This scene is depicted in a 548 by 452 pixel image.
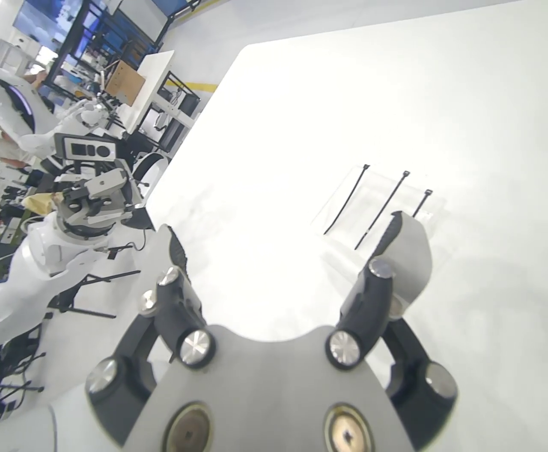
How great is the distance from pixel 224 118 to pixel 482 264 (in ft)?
1.885

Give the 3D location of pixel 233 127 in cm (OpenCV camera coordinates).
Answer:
(-14.0, -21.4, 48.1)

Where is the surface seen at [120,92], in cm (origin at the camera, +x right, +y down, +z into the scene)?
(-118.8, -84.8, 135.2)

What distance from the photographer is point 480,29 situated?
0.749 feet

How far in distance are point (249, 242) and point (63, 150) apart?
0.299 meters

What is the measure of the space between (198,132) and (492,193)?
2.139 ft

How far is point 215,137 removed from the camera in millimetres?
512

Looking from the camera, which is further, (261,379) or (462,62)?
(462,62)

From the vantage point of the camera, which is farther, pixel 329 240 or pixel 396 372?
pixel 329 240

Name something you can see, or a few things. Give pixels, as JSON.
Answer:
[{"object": "thin clear sheet", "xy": [371, 192]}]

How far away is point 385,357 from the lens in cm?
18.7

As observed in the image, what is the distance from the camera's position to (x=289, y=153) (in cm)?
35.1

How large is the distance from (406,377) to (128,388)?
3.75 inches

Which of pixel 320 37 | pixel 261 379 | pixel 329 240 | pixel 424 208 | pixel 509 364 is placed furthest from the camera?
pixel 320 37

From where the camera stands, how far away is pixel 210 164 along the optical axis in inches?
19.27

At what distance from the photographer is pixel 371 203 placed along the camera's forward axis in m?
0.242

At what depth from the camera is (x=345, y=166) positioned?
27.9 cm

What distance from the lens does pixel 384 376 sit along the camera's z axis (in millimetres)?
183
